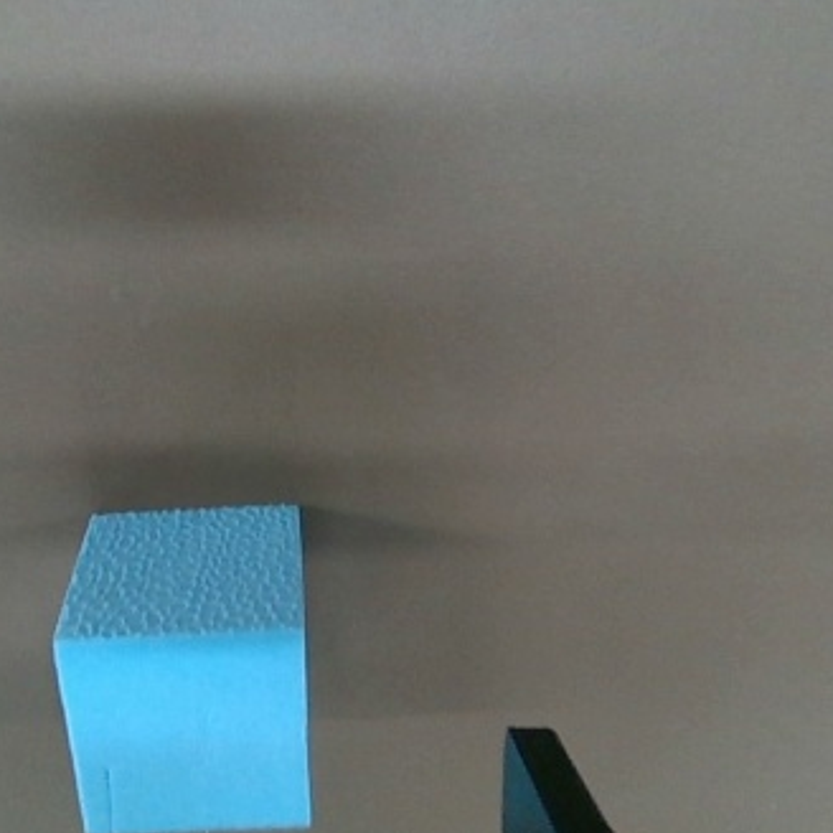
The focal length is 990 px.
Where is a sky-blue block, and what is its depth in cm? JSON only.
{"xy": [179, 648], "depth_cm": 22.9}
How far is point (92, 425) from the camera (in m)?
0.272
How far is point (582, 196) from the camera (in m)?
0.250
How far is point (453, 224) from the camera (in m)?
0.252
